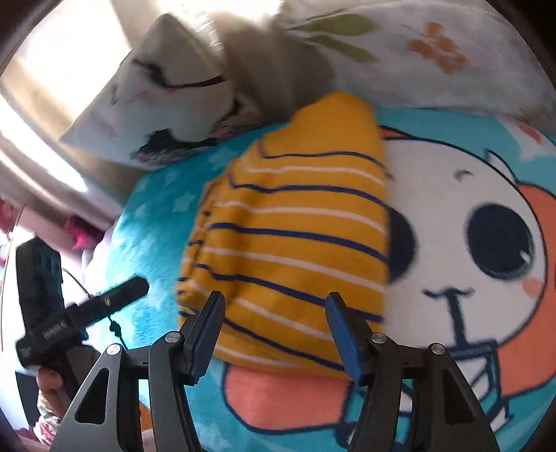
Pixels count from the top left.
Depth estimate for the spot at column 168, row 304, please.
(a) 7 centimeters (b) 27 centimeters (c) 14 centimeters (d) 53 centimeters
(b) 27 centimeters

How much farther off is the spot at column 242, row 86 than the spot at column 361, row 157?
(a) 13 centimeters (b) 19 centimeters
(a) 13 centimeters

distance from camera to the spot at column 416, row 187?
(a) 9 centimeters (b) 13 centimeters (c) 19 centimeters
(c) 19 centimeters

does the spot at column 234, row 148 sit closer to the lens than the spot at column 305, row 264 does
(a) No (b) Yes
(a) No

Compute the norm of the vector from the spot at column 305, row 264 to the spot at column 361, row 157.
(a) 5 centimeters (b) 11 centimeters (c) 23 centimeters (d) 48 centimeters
(b) 11 centimeters

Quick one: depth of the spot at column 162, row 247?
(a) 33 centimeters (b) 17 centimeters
(a) 33 centimeters

